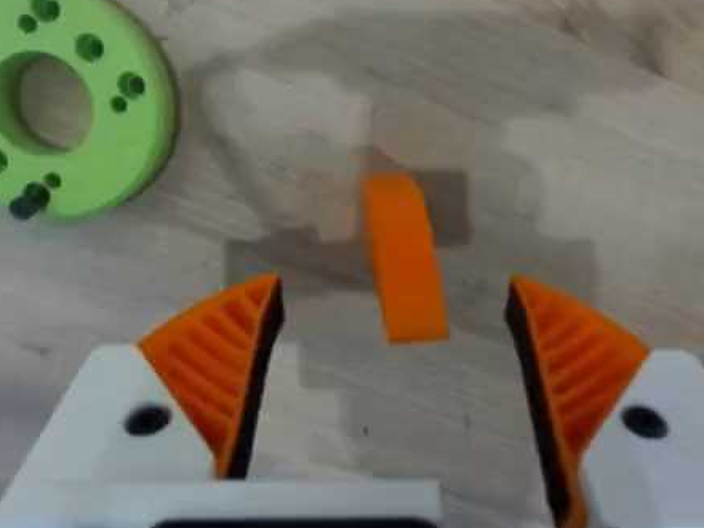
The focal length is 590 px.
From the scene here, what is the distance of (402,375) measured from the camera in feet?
0.92

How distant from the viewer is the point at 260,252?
0.26m

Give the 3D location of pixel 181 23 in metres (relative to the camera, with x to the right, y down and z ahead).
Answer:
(-0.064, -0.091, 0.224)

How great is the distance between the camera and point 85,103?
228 millimetres

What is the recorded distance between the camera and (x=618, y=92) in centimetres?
23.7

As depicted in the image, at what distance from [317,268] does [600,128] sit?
13.5 cm

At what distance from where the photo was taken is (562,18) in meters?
0.23

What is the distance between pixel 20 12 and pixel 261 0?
83 millimetres

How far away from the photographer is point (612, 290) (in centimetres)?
26.7

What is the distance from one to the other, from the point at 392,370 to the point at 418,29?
0.502ft

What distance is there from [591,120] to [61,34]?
8.06 inches

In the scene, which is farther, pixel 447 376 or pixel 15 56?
pixel 447 376

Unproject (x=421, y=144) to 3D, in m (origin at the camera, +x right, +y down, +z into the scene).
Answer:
(0.029, -0.050, 0.244)

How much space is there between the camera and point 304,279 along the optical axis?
0.27 meters

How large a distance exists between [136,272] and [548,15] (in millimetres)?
205

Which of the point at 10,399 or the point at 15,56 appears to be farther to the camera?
the point at 10,399

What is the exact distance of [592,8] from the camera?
0.751 feet

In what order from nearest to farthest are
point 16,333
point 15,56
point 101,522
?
point 101,522 → point 15,56 → point 16,333

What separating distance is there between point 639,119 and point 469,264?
0.09 metres

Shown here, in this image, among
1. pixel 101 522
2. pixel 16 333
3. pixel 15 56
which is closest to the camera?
pixel 101 522

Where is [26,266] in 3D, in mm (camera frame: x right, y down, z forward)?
(-141, 1, 260)

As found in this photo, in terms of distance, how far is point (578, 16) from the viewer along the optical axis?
230 mm

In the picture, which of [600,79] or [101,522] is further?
[600,79]
